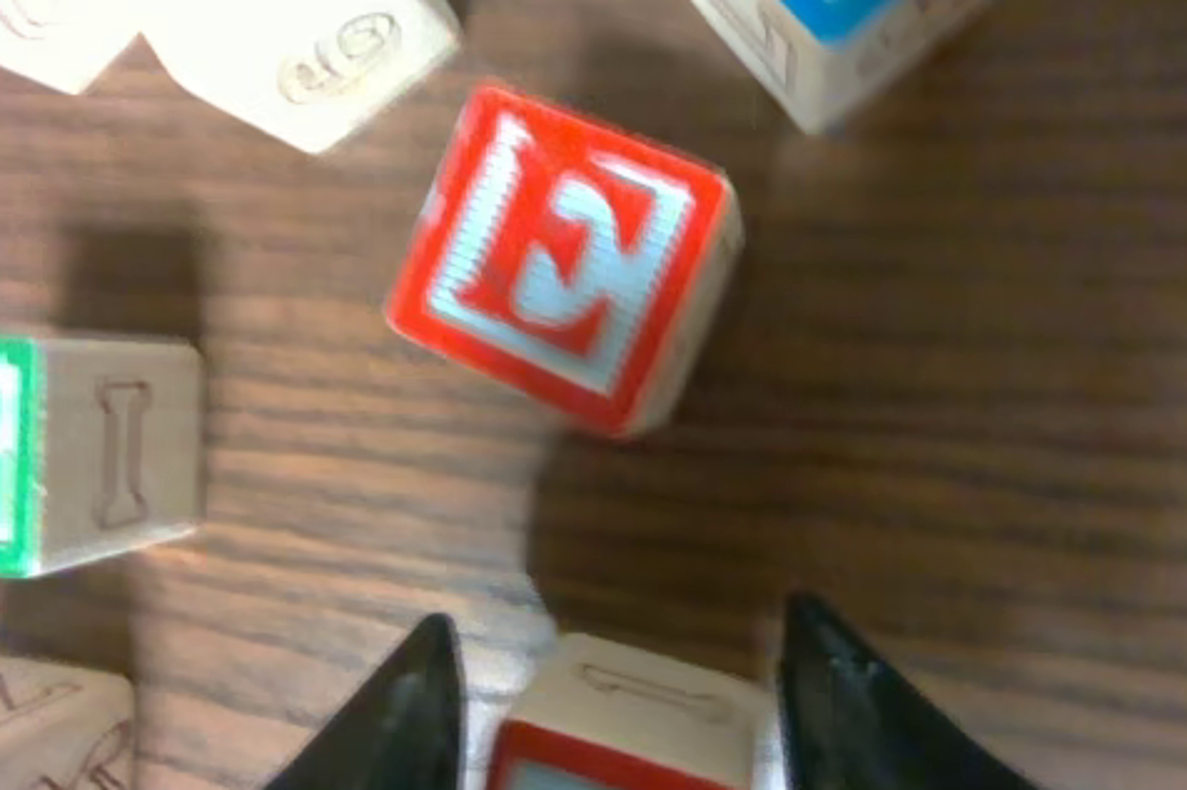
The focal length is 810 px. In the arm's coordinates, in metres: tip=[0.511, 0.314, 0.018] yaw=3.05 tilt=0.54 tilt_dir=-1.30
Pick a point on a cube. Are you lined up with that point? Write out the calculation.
Cube: pixel (632, 728)
Where the gripper would land: (596, 676)
Gap right in the picture ≈ 0.004 m
Gap up in the picture ≈ -0.005 m
Picture right, in the arm's axes = (cos(yaw), sin(yaw)) = (cos(3.05), sin(3.05)) = (-0.996, 0.091)
Picture up, in the arm's axes = (-sin(yaw), cos(yaw)) = (-0.091, -0.996)
Move = gap right × picture right + gap up × picture up = 0.004 × (-0.996, 0.091) + (-0.005) × (-0.091, -0.996) = (-0.004, 0.005) m
New position = tip + move = (0.511, 0.314) + (-0.004, 0.005) = (0.507, 0.319) m
Distance to move = √((-0.004)² + 0.005²) = 0.006 m
Lined up (within 0.02 m)? 0.006 < 0.02, so yes
